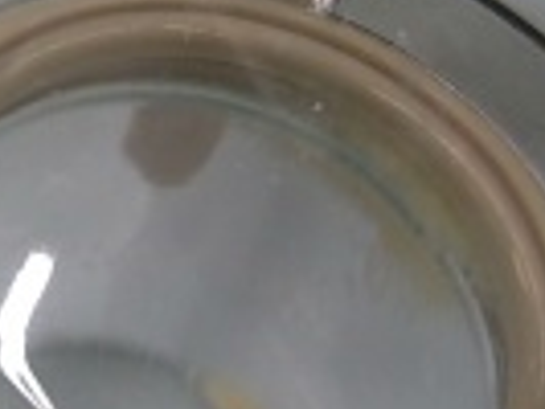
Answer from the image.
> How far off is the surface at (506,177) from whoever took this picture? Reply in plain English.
Looking through the camera, the surface at (506,177) is about 0.093 m away.
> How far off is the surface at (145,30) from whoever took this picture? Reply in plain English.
Looking through the camera, the surface at (145,30) is about 0.091 m away.
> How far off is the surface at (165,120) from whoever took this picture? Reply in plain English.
Looking through the camera, the surface at (165,120) is about 0.096 m away.
